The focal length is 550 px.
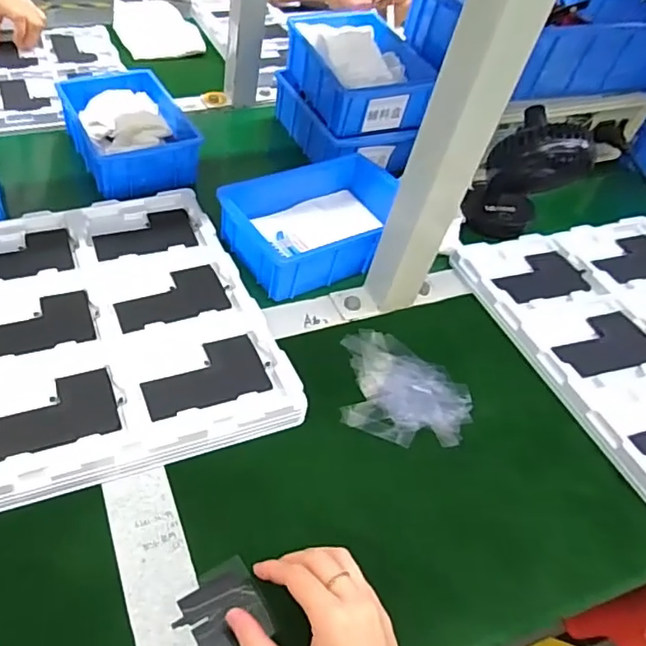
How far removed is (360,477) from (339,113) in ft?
1.444

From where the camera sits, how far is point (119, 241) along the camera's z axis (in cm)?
55.0

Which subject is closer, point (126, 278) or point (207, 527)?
point (207, 527)

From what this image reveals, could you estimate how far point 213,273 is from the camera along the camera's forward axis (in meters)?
0.545

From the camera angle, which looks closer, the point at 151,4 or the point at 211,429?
the point at 211,429

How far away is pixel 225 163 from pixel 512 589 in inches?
27.32

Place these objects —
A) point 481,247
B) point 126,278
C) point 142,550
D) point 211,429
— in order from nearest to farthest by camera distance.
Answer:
point 142,550
point 211,429
point 126,278
point 481,247

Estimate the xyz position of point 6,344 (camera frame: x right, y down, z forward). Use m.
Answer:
(-0.273, 0.018, 0.431)

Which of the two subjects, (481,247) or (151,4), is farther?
(151,4)

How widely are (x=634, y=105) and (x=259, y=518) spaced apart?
735mm

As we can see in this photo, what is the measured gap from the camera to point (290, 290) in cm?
56.1

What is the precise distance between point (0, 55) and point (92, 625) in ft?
2.797

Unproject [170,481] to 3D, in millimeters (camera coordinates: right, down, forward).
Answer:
(-121, 124, 409)

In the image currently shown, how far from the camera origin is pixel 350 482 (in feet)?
1.461

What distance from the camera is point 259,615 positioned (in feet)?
1.185

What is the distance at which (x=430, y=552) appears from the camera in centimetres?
41.3

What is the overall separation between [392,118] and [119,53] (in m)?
0.483

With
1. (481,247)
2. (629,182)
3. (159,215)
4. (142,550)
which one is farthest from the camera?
(629,182)

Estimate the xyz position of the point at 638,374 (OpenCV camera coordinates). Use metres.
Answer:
(0.289, 0.052, 0.584)

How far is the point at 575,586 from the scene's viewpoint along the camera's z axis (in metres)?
0.424

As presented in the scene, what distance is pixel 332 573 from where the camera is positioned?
34.8 cm

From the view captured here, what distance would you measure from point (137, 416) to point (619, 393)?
0.433 metres

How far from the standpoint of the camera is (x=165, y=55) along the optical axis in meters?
0.900
